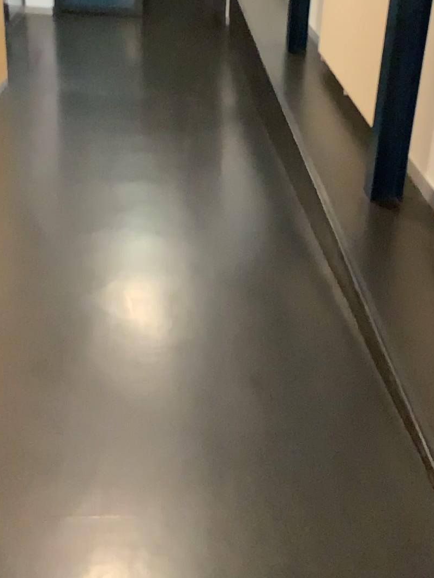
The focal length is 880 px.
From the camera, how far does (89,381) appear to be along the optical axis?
9.11ft

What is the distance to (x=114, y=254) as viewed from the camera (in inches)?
150

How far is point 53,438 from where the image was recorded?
8.12 ft

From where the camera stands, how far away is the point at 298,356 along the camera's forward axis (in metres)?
2.99

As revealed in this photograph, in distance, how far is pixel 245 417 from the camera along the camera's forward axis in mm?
2612

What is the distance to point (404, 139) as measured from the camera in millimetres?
3920

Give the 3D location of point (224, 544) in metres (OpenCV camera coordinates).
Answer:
(0.02, 0.60, 2.07)

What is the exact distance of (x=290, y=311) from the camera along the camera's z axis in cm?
333

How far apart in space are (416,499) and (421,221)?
1852 mm

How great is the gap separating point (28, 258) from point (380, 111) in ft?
5.53

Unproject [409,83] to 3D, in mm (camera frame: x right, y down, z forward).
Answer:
(855, -921, 3842)

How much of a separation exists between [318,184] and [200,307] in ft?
4.14

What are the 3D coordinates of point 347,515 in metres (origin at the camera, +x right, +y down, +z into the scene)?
(0.33, 0.57, 2.18)

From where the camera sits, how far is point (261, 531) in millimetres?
2115

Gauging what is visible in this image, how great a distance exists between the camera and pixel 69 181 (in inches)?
189
